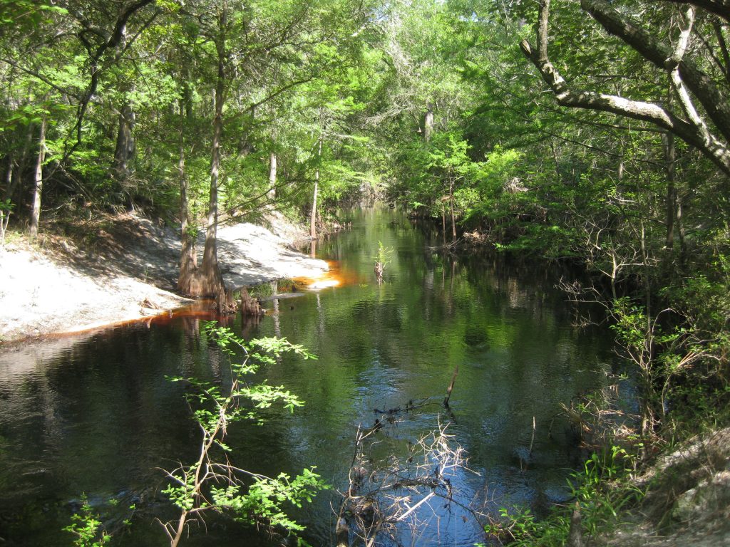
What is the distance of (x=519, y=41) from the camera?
212 inches

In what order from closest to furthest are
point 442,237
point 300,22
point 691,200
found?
1. point 691,200
2. point 300,22
3. point 442,237

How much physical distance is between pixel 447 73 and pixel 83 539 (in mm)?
35563

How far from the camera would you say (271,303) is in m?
20.3

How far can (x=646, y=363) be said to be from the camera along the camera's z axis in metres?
8.38

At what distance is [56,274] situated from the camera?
17.9 meters

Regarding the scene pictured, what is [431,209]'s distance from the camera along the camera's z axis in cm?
3650

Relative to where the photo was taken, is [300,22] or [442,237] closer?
[300,22]

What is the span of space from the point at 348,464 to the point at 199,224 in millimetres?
19049

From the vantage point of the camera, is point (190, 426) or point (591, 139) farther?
point (591, 139)

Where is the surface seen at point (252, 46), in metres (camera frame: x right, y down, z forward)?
(-3.72, -7.48, 17.86)

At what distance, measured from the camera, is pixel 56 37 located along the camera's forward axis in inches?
298

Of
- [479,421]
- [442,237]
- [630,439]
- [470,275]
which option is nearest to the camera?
[630,439]

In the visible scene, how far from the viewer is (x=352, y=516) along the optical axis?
271 inches

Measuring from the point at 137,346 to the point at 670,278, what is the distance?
13.4m

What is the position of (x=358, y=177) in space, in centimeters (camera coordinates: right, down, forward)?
(-48, -678, 3834)

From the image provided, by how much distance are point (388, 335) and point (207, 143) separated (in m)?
11.2

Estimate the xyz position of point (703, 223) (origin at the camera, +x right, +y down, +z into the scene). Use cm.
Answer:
(877, -130, 1402)

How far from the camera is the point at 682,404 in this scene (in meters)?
7.66

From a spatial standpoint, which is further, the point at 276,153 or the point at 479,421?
the point at 276,153

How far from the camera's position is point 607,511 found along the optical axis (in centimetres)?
565

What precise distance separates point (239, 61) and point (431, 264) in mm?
14814

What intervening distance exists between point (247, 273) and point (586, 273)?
48.8ft
